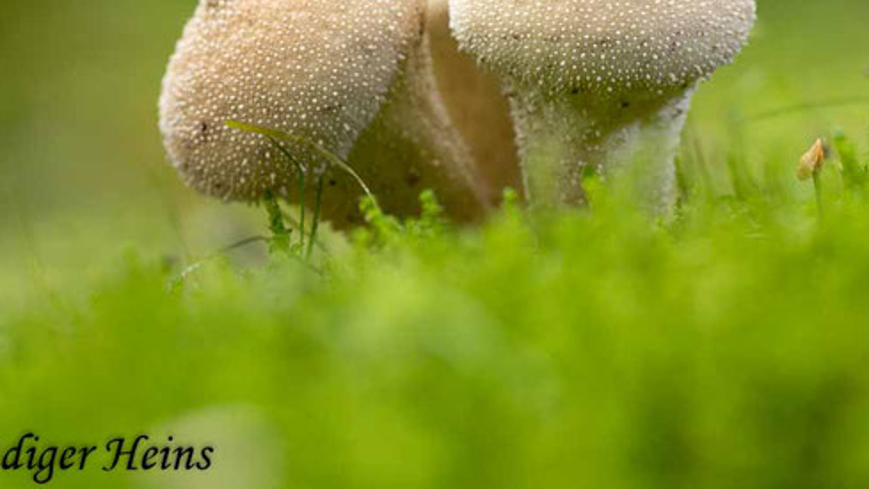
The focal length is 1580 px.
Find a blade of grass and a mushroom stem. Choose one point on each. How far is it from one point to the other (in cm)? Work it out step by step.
Blade of grass: at (302, 143), depth: about 20.6 cm
Mushroom stem: at (414, 152), depth: about 22.2 cm
Difference across the image: about 1.5 cm
Depth difference = 22.2 - 20.6 = 1.6 cm
Total distance = sqrt(difference across the image^2 + depth difference^2) = sqrt(1.5^2 + 1.6^2) = 2.2 cm
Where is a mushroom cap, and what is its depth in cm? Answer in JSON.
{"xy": [603, 0], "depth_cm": 19.1}
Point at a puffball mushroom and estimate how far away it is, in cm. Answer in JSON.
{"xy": [313, 80], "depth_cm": 20.3}
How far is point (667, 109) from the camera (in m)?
0.208
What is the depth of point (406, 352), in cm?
13.8
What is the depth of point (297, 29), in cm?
20.4
